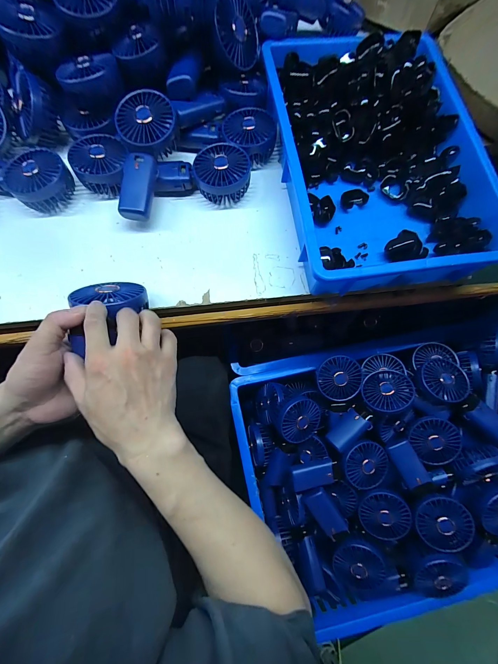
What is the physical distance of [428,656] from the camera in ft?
1.59

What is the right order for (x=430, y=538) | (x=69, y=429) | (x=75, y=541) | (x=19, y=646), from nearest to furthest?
1. (x=19, y=646)
2. (x=75, y=541)
3. (x=69, y=429)
4. (x=430, y=538)

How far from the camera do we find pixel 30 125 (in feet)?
1.49

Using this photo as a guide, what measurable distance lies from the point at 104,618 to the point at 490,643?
2.519ft

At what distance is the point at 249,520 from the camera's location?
0.833 feet

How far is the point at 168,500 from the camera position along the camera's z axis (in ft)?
0.75

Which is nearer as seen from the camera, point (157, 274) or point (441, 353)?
point (157, 274)

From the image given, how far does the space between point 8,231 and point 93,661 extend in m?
0.54

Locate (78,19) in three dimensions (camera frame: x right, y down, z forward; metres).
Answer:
(-0.230, -0.418, 0.410)

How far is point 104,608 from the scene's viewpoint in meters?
0.15

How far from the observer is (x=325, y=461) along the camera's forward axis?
48.5 centimetres

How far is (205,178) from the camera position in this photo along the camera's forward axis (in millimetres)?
444

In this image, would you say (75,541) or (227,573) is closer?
(75,541)

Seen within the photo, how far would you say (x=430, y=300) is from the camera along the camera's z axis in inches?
18.19

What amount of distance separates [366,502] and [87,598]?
19.12 inches

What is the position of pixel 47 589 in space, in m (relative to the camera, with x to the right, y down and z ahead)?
(-0.117, 0.151, 0.147)

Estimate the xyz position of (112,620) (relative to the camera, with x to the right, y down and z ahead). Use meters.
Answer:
(-0.082, 0.175, 0.152)

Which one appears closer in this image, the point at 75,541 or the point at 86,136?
the point at 75,541

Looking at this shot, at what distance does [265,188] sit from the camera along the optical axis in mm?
485

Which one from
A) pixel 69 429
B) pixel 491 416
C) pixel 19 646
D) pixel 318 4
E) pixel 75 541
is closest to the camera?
pixel 19 646

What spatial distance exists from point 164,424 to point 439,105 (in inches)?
23.95

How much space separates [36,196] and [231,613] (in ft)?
1.83

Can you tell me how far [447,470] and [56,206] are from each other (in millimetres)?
802
